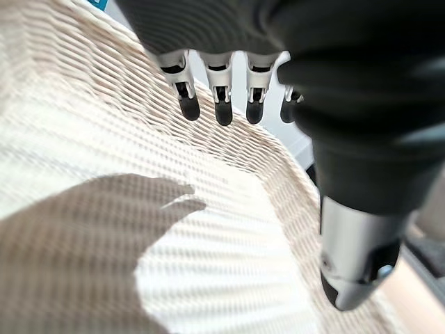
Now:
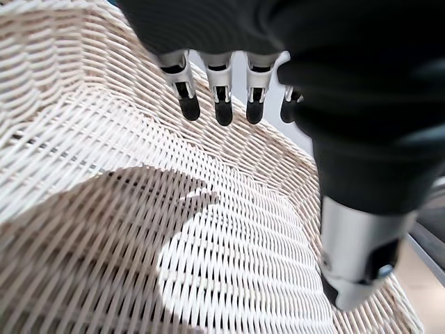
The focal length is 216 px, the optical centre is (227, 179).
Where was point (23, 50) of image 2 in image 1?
out of view
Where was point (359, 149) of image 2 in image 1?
on the gripper
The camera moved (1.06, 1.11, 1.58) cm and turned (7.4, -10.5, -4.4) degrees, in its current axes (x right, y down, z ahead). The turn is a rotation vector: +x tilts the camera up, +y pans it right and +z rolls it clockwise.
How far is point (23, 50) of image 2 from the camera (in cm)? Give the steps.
Same point in image 1: out of view, so can't triangulate
Estimated depth ≈ 12.6 cm
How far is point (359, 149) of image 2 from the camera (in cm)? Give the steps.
Same point in image 1: it moves with the camera, so can't triangulate
Estimated depth ≈ 5.0 cm
